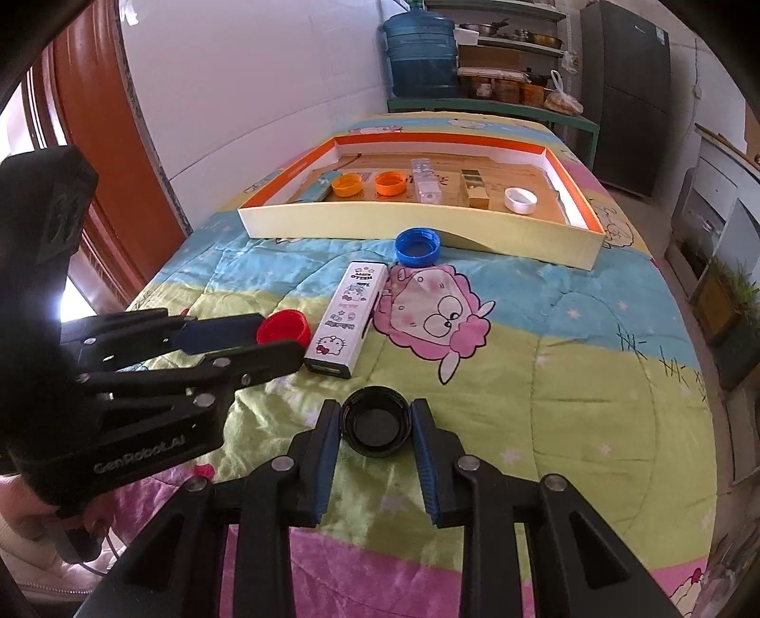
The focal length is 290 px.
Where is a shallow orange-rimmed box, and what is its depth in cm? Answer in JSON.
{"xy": [571, 243], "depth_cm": 16.2}
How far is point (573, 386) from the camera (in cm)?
12.3
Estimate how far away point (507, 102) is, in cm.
74.5
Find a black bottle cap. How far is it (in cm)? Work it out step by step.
Position in the image: (375, 417)
Endpoints: (375, 385), (375, 457)
Apparent size = 457 − 385 = 72 px
True size ≈ 3.0 cm
Depth = focal length × true size ÷ apparent size = 290 × 3.0 ÷ 72 = 12.1 cm
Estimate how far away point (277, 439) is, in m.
0.13
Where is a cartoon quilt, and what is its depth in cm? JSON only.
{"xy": [571, 372], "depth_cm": 12.8}
